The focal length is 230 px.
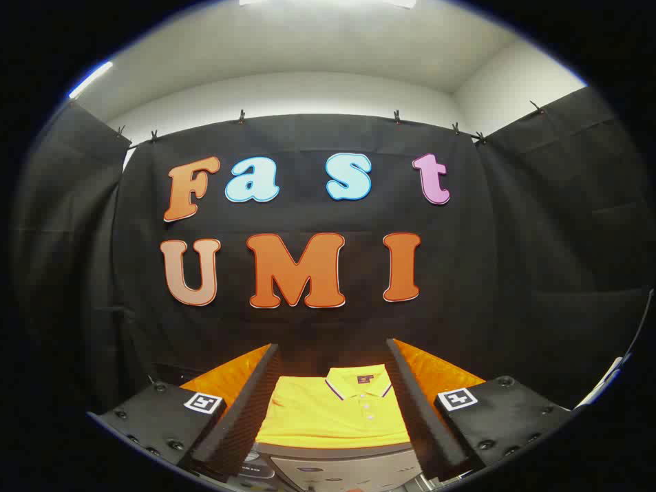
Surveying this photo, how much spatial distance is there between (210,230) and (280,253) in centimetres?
31.8

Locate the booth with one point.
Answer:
[313,322]

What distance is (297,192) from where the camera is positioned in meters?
0.881

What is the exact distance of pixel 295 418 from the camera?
32.5 centimetres

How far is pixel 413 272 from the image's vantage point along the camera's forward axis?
877mm

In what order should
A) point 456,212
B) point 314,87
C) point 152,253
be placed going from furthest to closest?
1. point 314,87
2. point 456,212
3. point 152,253

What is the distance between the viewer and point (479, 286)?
2.935 feet

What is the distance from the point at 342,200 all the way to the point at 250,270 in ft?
1.554

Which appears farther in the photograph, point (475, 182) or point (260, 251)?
point (475, 182)

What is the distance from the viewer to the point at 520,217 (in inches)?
32.59

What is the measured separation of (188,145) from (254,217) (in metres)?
0.636

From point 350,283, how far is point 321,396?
0.508 meters

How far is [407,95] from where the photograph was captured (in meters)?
1.146

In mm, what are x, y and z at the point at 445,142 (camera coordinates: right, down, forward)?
(636, -667, 998)

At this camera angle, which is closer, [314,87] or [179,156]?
[179,156]

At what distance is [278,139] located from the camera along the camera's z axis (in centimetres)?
91.5

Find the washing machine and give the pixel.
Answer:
[338, 470]

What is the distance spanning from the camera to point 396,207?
90.5 cm

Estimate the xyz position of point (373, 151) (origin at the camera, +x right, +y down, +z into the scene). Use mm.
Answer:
(205, -504, 941)
